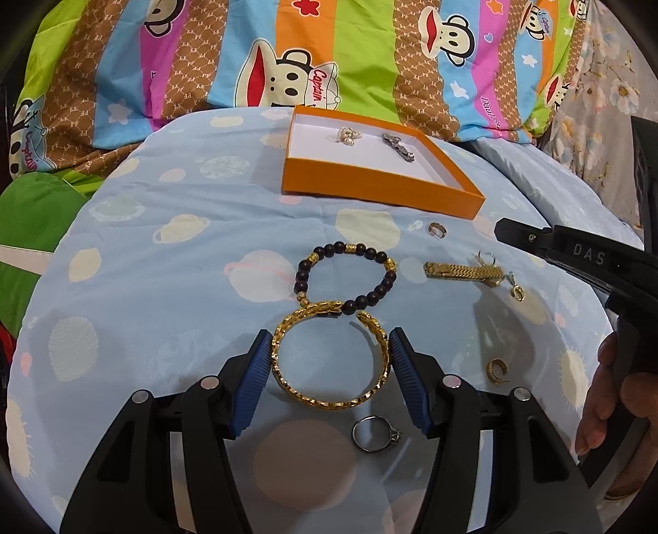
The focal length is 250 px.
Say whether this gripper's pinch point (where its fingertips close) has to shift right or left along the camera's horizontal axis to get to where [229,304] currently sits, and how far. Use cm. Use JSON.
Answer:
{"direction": "left", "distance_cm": 5.6}

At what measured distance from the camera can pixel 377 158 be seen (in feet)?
0.99

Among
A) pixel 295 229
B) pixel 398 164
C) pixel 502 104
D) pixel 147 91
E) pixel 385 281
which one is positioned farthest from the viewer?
pixel 502 104

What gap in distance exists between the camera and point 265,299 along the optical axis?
14.3cm

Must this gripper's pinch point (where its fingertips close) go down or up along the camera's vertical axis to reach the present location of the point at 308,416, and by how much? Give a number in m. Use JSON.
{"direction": "down", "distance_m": 0.036}

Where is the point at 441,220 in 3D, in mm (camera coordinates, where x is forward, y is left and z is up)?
(231, -111, 46)

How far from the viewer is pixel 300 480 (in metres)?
0.08

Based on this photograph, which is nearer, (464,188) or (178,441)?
(178,441)

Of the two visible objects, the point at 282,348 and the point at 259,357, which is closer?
the point at 259,357

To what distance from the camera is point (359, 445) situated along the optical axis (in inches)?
3.86

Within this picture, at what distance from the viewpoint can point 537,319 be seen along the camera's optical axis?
6.67 inches

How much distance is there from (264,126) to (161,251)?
0.26 metres

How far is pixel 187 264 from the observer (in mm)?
147

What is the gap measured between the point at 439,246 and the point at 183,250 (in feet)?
0.66

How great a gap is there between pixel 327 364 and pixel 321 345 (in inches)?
0.43

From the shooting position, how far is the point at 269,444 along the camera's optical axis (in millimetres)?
93

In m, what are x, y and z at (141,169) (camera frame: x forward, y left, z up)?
(0.209, 0.208, 0.109)

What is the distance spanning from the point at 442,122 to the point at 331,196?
43.2 centimetres

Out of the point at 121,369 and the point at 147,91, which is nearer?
the point at 121,369

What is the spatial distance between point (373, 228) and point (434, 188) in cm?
7.7

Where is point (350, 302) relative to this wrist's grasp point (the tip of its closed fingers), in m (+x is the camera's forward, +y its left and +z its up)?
(0.015, -0.013, 0.014)

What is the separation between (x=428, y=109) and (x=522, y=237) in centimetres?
46.3

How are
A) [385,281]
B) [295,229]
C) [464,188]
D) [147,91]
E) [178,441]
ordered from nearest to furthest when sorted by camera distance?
[178,441] → [385,281] → [295,229] → [464,188] → [147,91]

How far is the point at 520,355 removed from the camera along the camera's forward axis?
0.14 m

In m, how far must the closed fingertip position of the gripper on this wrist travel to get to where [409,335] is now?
0.05

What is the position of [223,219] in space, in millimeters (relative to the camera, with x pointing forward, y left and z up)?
(178, 80, 36)

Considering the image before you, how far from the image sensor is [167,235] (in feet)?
0.52
